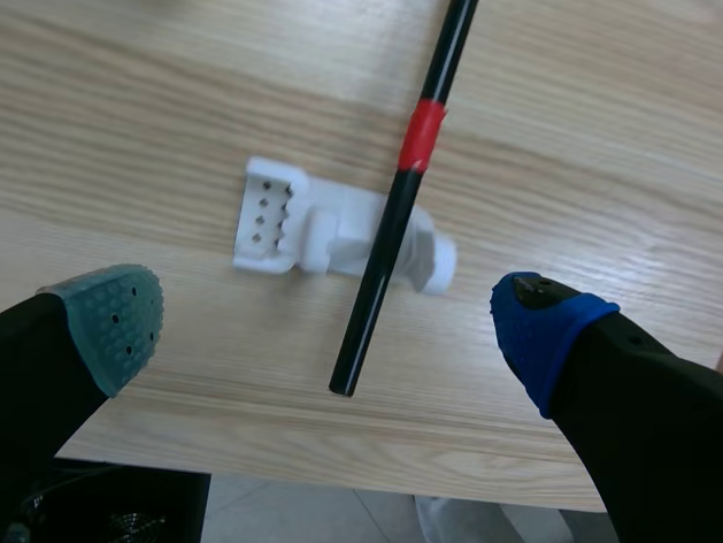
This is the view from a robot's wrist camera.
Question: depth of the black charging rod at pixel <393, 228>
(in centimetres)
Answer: 19.1

